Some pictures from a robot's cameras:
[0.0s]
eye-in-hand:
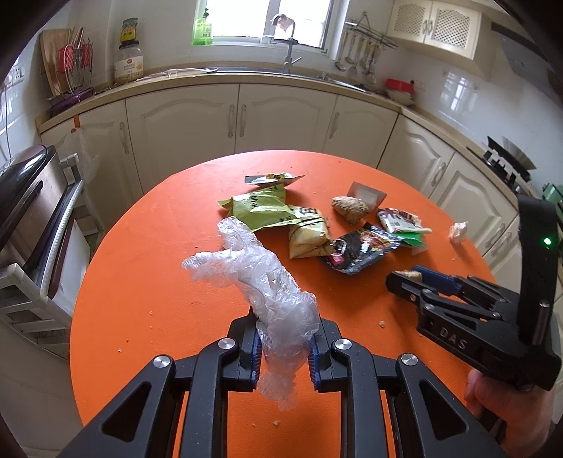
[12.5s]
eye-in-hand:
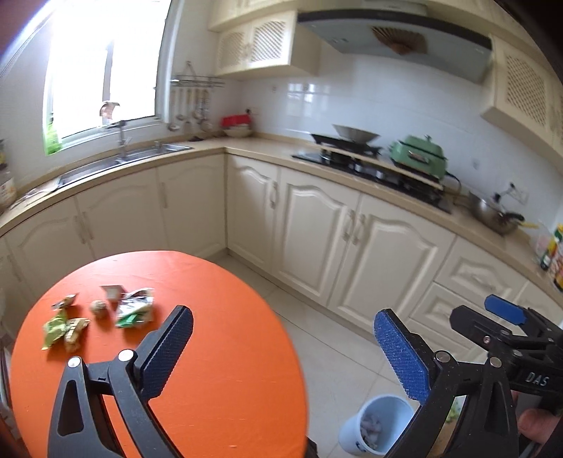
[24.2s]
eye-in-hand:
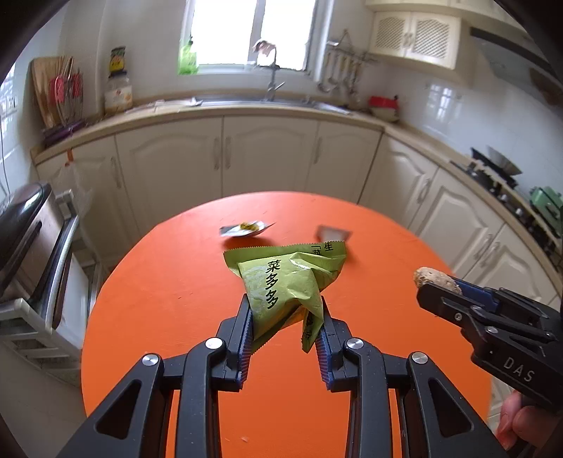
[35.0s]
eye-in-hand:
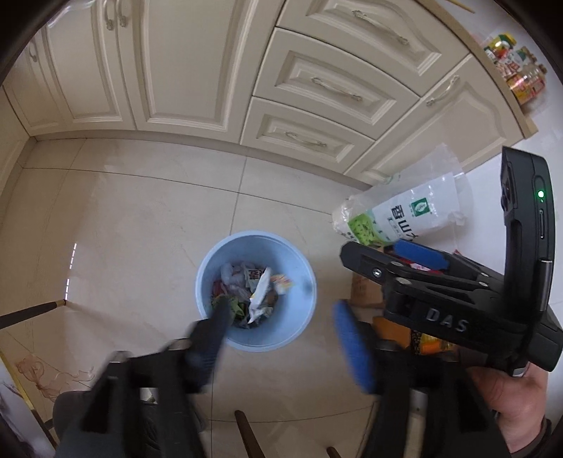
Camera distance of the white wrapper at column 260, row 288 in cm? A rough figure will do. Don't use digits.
Sixty-two centimetres.
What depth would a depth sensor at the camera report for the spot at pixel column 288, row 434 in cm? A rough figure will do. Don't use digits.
Fifty-eight centimetres.
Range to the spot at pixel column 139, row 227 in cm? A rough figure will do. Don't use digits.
Sixty-two centimetres.
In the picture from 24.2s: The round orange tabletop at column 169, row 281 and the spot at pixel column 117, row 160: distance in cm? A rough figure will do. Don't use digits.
Sixty-eight centimetres.
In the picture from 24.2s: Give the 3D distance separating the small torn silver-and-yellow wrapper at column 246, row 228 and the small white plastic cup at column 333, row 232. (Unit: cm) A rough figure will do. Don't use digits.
Fourteen centimetres.
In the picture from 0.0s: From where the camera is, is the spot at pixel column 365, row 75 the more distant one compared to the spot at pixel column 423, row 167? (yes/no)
Yes.
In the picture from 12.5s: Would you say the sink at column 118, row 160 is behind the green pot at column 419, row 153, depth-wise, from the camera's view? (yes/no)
Yes.
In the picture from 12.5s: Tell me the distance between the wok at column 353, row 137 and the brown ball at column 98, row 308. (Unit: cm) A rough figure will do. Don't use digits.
One hundred twenty-six centimetres.
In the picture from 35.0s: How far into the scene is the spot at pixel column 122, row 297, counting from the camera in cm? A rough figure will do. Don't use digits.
Fifty-five centimetres.
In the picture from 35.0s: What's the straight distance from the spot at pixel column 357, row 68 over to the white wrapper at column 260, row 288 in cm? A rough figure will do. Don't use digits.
Sixty-three centimetres.
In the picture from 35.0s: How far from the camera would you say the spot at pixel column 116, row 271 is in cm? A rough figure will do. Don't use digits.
Fifty-six centimetres.
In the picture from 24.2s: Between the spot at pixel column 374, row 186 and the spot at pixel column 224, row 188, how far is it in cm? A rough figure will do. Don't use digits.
Seventy-nine centimetres.
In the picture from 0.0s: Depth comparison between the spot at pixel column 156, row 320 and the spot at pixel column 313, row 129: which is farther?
The spot at pixel column 313, row 129.
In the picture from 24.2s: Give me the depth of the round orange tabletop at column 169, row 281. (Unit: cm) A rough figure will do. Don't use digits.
Twenty-six centimetres.
